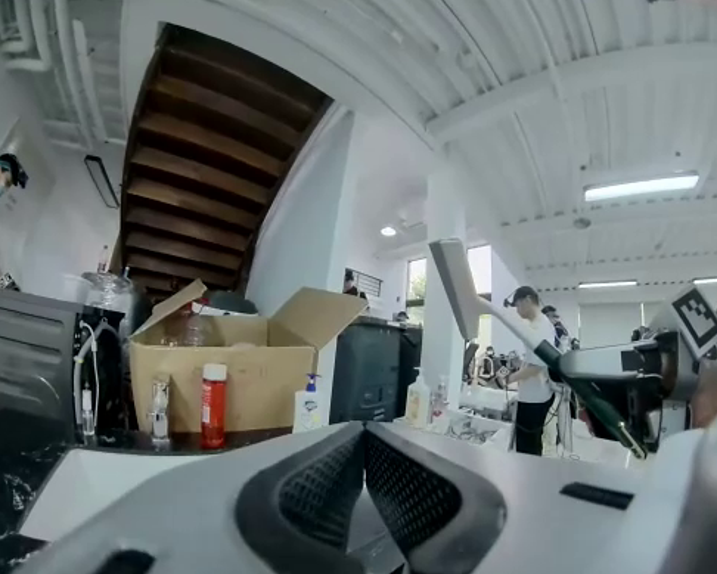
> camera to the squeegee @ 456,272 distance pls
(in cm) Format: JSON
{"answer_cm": 20.7}
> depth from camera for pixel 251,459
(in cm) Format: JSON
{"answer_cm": 6.2}
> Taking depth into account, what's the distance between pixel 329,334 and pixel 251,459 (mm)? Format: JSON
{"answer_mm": 698}
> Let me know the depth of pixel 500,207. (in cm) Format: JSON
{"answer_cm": 248.8}
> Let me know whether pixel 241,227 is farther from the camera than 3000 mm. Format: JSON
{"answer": false}
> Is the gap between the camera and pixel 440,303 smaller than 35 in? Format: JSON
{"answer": false}
